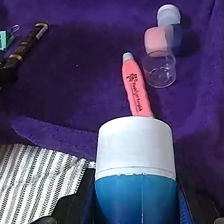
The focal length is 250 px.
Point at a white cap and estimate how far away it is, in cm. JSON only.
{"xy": [135, 147], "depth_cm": 9.9}
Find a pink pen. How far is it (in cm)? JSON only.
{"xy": [135, 89], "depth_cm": 19.7}
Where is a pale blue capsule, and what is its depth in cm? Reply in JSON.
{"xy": [169, 20], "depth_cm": 22.8}
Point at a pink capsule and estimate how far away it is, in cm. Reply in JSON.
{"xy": [155, 42], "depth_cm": 21.5}
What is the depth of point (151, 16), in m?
0.261
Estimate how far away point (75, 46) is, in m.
0.260
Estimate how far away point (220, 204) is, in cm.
12.9
